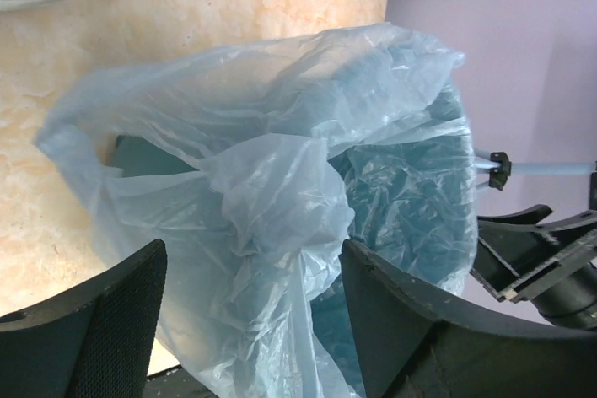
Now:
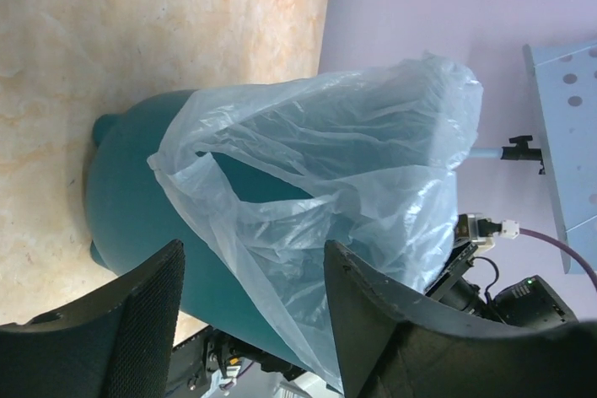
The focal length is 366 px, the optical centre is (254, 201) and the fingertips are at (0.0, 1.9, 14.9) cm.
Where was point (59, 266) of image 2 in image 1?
[82, 259]
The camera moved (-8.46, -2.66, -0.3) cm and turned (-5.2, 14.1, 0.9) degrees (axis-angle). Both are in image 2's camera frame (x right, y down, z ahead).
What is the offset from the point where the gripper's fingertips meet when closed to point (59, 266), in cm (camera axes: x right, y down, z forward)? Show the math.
In image 1: (82, 259)
Lens distortion: small
Without the rotation = (82, 259) rotated by (5.2, -14.1, -0.9) degrees = (-41, 236)
Disparity in x = -41 − 59 = -100 px
Pixels from centre = -41 − 254 = -295 px
Depth = (focal length × move right − pixels from centre × move ahead) / disparity = (366 × (-8.46) − (-295) × (-0.3)) / (-100) = (-3096.36 − 88.5) / (-100) = -3184.86 / (-100) = 31.8 cm
Right of the camera ≈ -17.1 cm
Down from the camera ≈ 5.7 cm
From the fingertips = (right, down, depth) − fingertips = (-17.1, 5.7, 31.8) − (0.0, 1.9, 14.9) = (-17.1, 3.8, 16.9) cm
Is that point where the fingertips would close? no
